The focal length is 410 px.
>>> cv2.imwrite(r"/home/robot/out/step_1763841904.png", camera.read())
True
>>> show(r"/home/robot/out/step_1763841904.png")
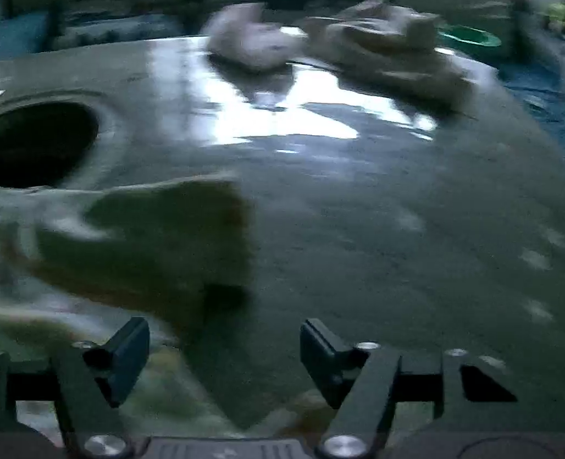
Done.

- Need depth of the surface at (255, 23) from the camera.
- Roughly 44.1 cm
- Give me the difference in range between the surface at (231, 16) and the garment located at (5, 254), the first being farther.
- Roughly 25.2 cm
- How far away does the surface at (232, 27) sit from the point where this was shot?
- Roughly 47.3 cm
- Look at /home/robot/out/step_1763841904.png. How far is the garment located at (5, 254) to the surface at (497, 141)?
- Roughly 44.6 cm
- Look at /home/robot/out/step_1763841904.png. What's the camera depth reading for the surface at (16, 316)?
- Roughly 19.8 cm
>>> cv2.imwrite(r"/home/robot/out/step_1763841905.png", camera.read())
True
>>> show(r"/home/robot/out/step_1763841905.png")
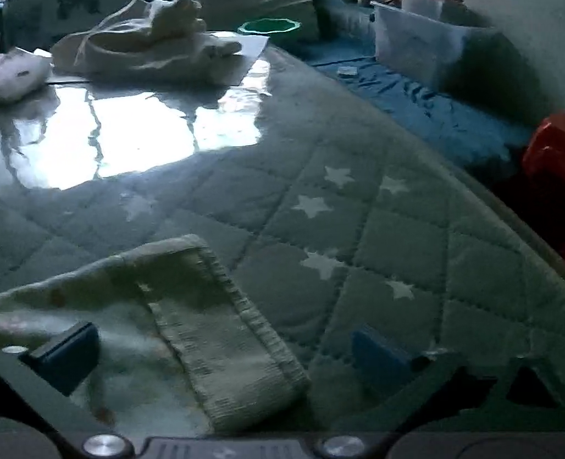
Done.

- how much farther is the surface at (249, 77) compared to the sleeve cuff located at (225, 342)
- Roughly 25.8 cm
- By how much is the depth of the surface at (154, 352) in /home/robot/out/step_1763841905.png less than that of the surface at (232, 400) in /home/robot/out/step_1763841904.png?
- 3.5 cm
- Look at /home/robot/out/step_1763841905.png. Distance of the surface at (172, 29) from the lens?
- Roughly 43.5 cm
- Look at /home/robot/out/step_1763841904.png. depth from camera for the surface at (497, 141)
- Roughly 37.4 cm
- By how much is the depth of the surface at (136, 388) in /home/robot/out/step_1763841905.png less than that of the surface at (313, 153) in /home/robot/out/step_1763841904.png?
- 20.2 cm
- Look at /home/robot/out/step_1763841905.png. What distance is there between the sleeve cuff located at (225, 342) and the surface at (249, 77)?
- Roughly 33.0 cm
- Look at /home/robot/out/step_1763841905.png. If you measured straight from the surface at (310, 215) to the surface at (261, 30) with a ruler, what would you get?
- Roughly 158.4 cm
